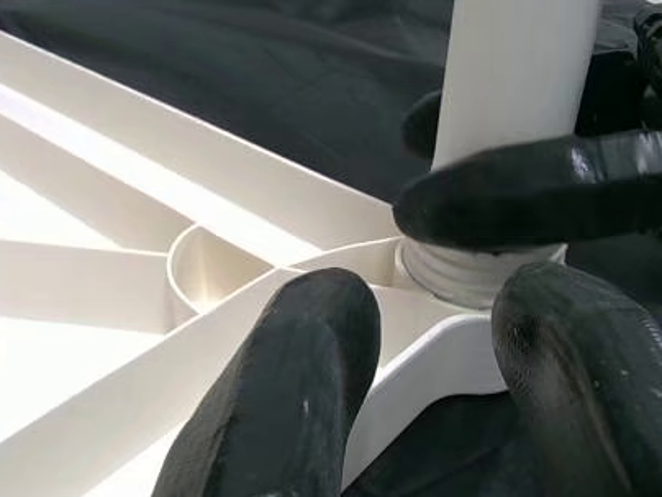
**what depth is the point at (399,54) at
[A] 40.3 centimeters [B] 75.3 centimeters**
A

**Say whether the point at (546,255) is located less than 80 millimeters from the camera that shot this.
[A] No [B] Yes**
A

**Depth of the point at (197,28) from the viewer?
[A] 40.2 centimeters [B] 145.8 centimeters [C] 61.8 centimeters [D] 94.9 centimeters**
A

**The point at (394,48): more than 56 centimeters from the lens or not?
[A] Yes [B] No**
B

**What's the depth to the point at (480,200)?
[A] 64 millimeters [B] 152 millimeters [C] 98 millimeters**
B

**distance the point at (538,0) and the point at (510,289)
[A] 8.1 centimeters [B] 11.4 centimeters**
A

